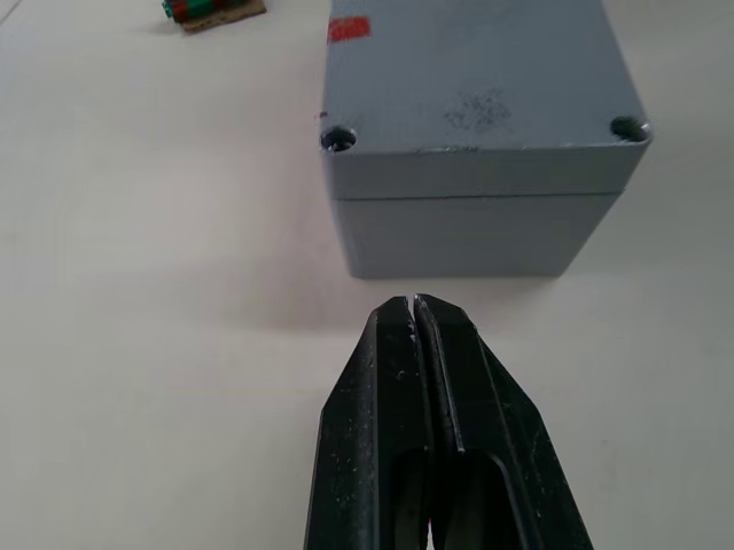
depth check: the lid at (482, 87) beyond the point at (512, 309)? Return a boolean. False
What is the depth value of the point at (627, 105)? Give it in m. Around 0.101 meters.
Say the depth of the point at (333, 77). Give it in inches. The camera is 4.4 inches from the point at (333, 77).
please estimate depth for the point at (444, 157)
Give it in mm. Looks like 99 millimeters.
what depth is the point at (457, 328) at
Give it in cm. Roughly 7.8 centimeters.
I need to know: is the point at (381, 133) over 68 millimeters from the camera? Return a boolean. True
